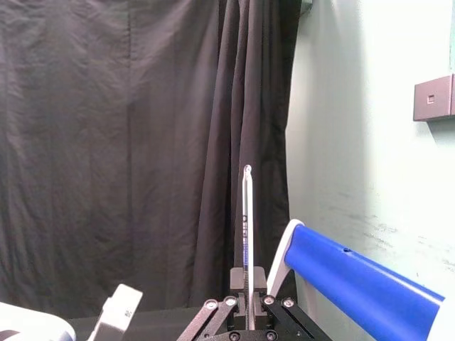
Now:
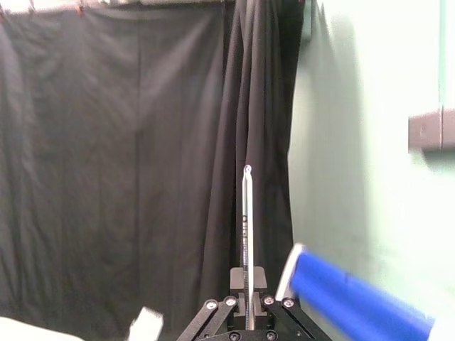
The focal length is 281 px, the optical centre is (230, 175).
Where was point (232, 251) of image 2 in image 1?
[226, 228]
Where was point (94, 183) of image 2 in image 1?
[84, 159]
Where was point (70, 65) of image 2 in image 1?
[54, 32]
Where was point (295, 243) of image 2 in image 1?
[291, 219]
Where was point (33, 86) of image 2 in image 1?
[16, 55]
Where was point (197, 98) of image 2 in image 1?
[191, 69]
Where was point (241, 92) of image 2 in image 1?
[237, 62]
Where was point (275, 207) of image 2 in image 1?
[271, 183]
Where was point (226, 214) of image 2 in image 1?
[221, 190]
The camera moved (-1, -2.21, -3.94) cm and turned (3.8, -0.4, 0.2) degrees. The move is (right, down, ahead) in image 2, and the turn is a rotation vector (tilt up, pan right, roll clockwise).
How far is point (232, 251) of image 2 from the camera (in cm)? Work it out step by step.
In image 1: (226, 228)
Lens distortion: small
Without the rotation = (226, 228) rotated by (-3.8, 0.4, -0.2) degrees = (228, 248)
Shift in x = 228 - 232 = -4 px, too small to triangulate
Depth ≈ 105.7 cm
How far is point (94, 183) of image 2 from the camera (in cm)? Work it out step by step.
In image 1: (84, 159)
Lens distortion: small
Without the rotation = (84, 159) rotated by (-3.8, 0.4, -0.2) degrees = (87, 178)
Shift in x = 87 - 94 = -7 px, too small to triangulate
Depth ≈ 123.5 cm
